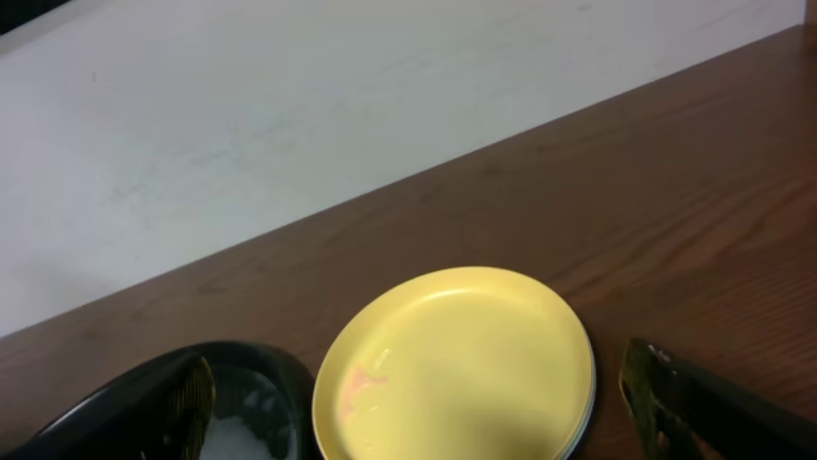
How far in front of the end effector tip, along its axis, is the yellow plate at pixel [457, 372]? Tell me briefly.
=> Close to 153mm.
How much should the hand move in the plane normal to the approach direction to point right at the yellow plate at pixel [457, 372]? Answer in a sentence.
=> It's 36mm to the right and 143mm down in the gripper's frame.
